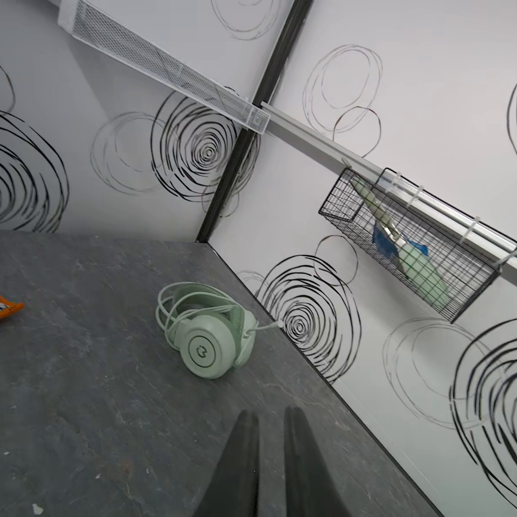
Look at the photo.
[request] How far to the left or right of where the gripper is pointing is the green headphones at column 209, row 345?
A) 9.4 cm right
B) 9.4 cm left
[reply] B)
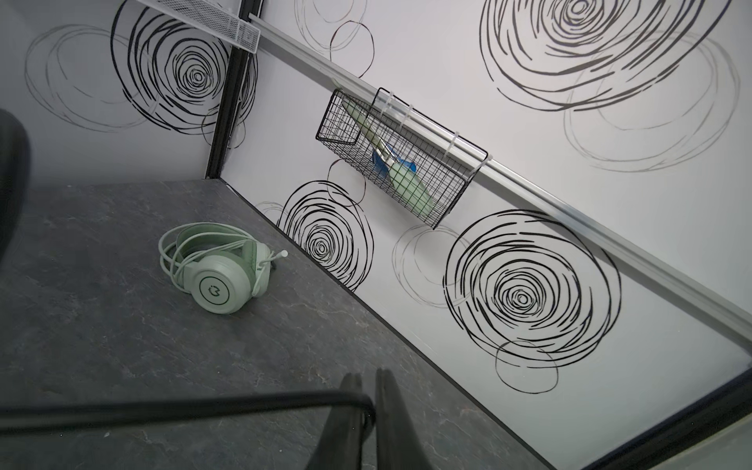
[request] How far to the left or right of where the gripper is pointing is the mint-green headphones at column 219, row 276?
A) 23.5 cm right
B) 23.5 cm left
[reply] B)
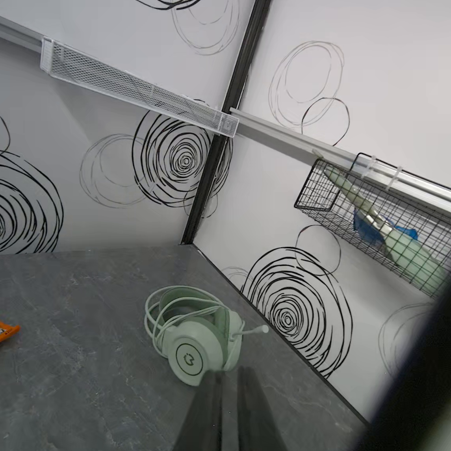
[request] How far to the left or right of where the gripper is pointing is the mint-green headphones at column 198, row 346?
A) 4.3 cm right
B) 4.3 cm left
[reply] B)
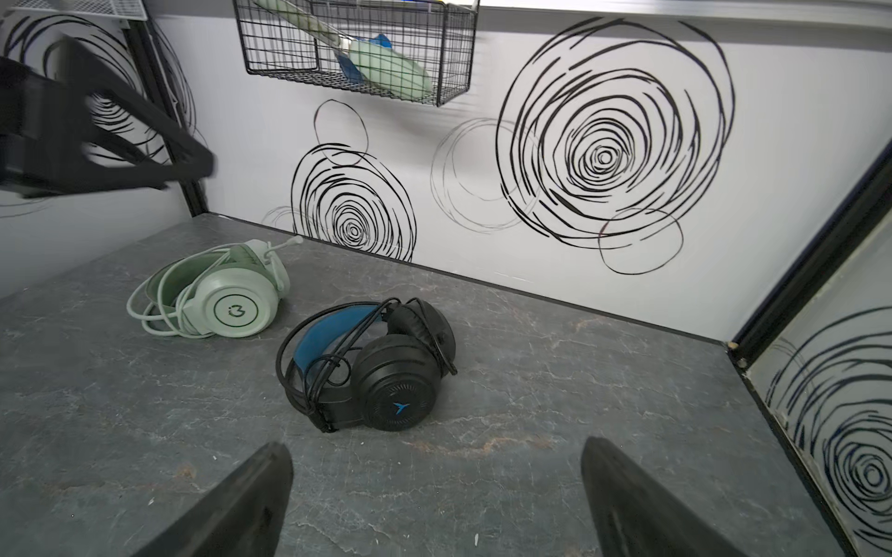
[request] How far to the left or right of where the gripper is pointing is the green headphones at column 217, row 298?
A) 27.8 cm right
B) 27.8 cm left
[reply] B)
